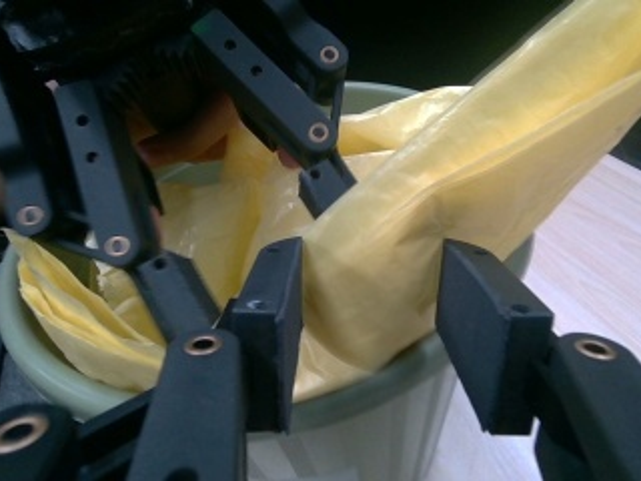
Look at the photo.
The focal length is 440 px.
Is distance camera to the spot at pixel (119, 389) smaller than 16 cm?
Yes.
please estimate depth for the bag at (425, 201)
9.7 cm.
Please tell me the depth of the spot at pixel (397, 191) as seen from the camera.
9.8 cm.
Say which is nearer to the lens: the spot at pixel (617, 73) or the spot at pixel (493, 401).
The spot at pixel (493, 401).
The spot at pixel (203, 213) is further than the spot at pixel (129, 77) by how much?
9.1 cm.
distance from camera to the spot at pixel (565, 103)?
9.8 cm.
